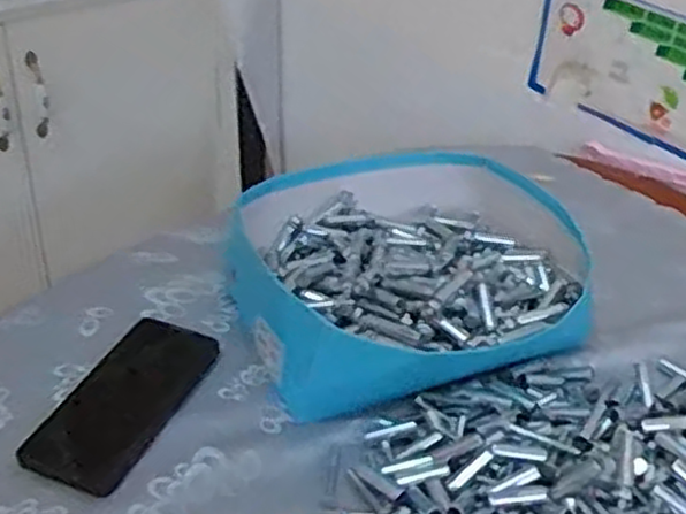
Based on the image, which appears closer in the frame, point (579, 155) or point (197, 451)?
point (197, 451)

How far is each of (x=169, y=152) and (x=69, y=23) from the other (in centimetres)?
26.4

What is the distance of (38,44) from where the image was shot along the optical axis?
1.276 m

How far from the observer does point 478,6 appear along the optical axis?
125.2 cm

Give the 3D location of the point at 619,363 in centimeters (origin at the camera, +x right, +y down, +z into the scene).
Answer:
(23.6, 9.1, 70.7)

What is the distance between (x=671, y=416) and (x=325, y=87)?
956mm

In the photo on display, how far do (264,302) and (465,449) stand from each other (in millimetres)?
197

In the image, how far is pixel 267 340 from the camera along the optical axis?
0.659m

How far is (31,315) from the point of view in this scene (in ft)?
2.413

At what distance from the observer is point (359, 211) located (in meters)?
0.807

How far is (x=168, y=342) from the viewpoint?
697mm

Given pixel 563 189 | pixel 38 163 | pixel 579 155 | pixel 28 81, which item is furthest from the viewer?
pixel 38 163

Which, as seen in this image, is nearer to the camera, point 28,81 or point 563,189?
point 563,189

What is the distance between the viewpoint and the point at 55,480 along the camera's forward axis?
1.932 ft

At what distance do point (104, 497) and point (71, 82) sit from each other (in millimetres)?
893

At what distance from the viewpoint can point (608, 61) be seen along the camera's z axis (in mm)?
989

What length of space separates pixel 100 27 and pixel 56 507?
93.8 cm

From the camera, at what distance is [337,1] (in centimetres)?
136.9

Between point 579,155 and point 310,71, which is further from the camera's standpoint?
point 310,71

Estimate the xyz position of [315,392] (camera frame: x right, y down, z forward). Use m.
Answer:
(-0.021, 0.104, 0.645)

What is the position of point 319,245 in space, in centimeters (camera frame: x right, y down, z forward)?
(-2.1, -1.0, 75.4)

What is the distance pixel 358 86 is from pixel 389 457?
91.4 cm

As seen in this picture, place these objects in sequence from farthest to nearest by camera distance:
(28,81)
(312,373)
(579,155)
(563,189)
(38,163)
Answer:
(38,163) > (28,81) > (579,155) > (563,189) > (312,373)
